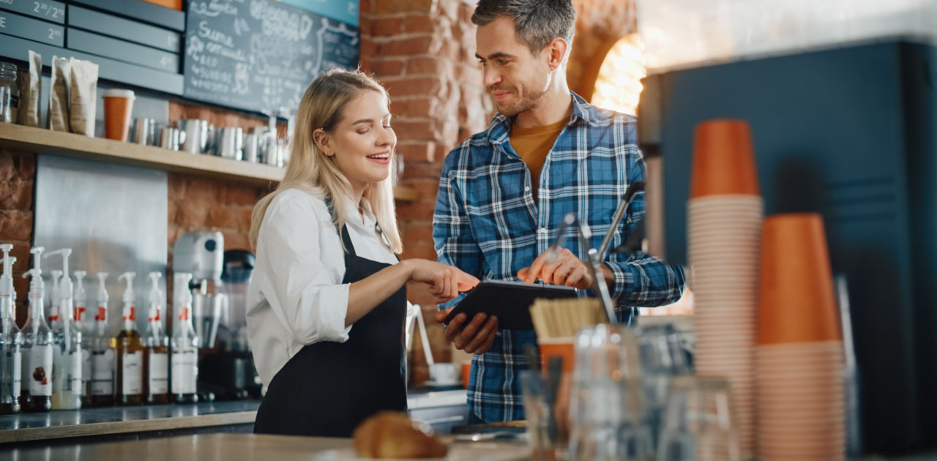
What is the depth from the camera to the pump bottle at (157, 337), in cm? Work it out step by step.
Opposite edges: (156, 271), (156, 403)
Physical size across the line of sight ≈ 40.0 cm
Size in pixels = 403 − 271 = 132 px
Focal length ≈ 860 px
Distance = focal length × physical size ÷ size in pixels = 860 × 40.0 ÷ 132 = 260.6 cm
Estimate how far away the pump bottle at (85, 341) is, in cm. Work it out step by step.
Opposite edges: (78, 270), (87, 404)
Physical size across the line of sight ≈ 38.5 cm
Size in pixels = √((87 − 78)² + (404 − 270)²) = 134 px
Distance = focal length × physical size ÷ size in pixels = 860 × 38.5 ÷ 134 = 247.1 cm
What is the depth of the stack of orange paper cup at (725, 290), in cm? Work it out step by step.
Opposite edges: (740, 119), (740, 449)
Physical size across the line of sight ≈ 33.0 cm
Size in pixels = 449 − 119 = 330 px
Distance = focal length × physical size ÷ size in pixels = 860 × 33.0 ÷ 330 = 86.0 cm
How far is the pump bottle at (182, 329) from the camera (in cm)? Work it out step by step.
Opposite edges: (184, 272), (183, 403)
Physical size across the line of sight ≈ 39.5 cm
Size in pixels = √((184 − 183)² + (403 − 272)²) = 131 px
Distance = focal length × physical size ÷ size in pixels = 860 × 39.5 ÷ 131 = 259.3 cm
